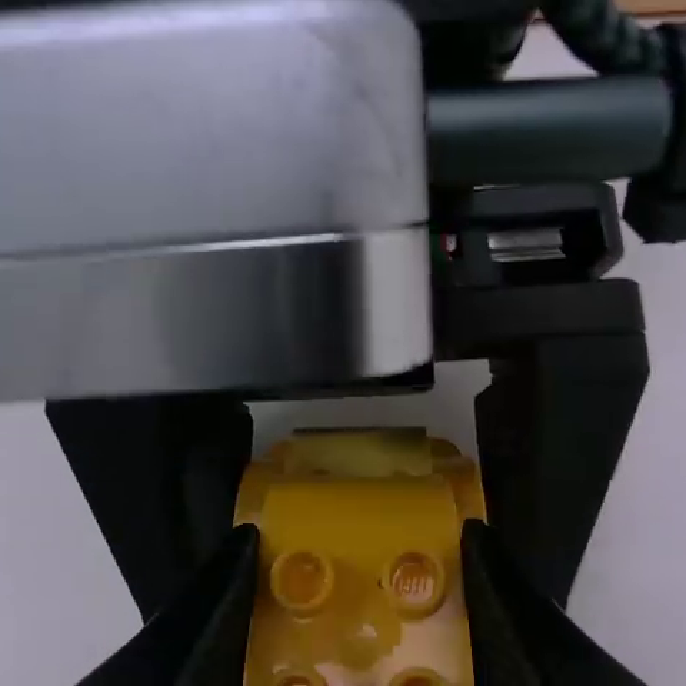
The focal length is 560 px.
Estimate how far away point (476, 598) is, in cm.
7.5
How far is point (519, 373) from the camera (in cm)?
9.6
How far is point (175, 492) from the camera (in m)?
0.097
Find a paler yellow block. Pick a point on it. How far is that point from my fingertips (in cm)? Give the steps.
Where the fingertips would meet: at (363, 555), depth ≈ 9.5 cm
Paler yellow block: at (359, 513), depth ≈ 8.7 cm
Forward = object depth − fingertip depth = 8.7 − 9.5 = -0.8 cm
Right of the fingertips ≈ -0.1 cm
Down from the fingertips ≈ -0.9 cm
Straight-line distance = √(forward² + right² + down²) = √((-0.8)² + (-0.1)² + (-0.9)²) = 1.2 cm
